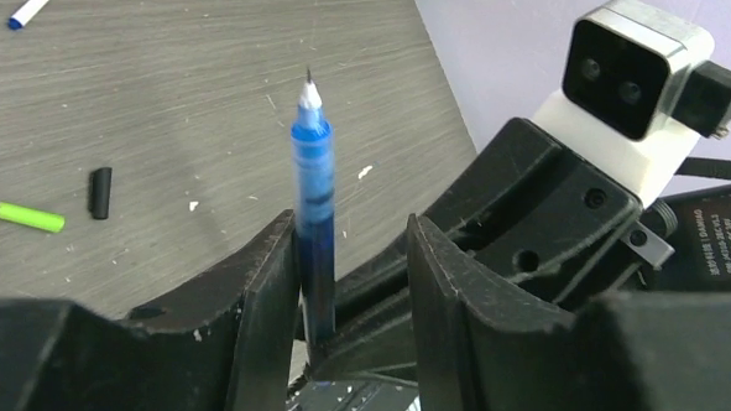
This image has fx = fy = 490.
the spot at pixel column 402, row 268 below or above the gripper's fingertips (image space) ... below
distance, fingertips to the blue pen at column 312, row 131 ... 57 mm
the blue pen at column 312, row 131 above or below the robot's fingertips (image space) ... above
